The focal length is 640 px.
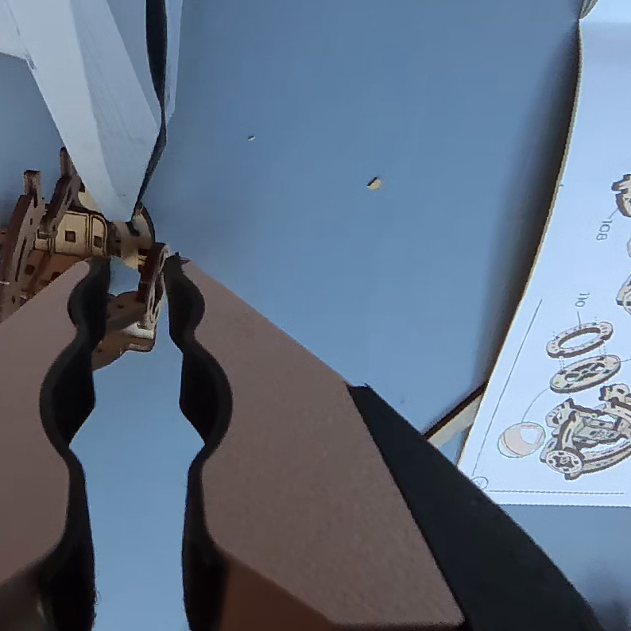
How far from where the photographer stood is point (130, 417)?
0.658 ft

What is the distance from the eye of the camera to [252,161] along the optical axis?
0.580 feet

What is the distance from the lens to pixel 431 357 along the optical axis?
216mm

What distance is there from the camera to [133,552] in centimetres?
22.3
